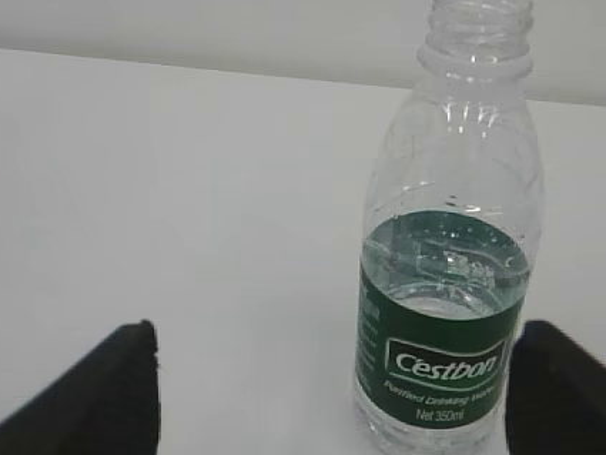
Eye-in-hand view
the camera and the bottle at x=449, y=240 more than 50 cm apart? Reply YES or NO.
NO

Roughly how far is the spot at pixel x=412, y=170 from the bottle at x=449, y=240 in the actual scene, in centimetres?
2.4 cm

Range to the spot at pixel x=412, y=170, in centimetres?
20.6 cm

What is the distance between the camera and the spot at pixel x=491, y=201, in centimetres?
20.5 cm

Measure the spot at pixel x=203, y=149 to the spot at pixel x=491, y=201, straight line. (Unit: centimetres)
28.5 cm

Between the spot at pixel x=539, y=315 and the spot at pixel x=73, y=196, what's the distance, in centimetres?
26.7 cm

